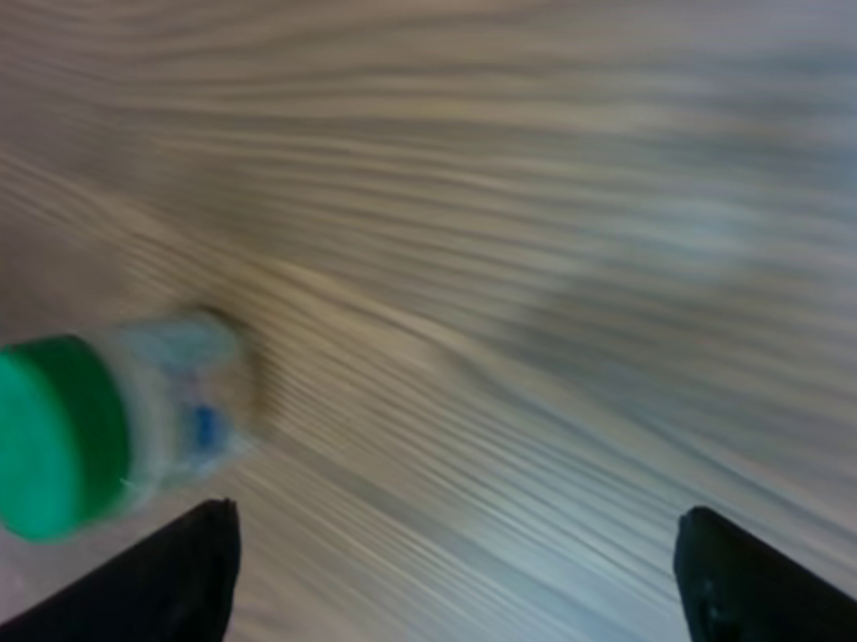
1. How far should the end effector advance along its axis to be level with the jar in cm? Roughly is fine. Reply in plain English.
9 centimeters in the pointing direction.
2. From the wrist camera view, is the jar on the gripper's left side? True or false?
True.
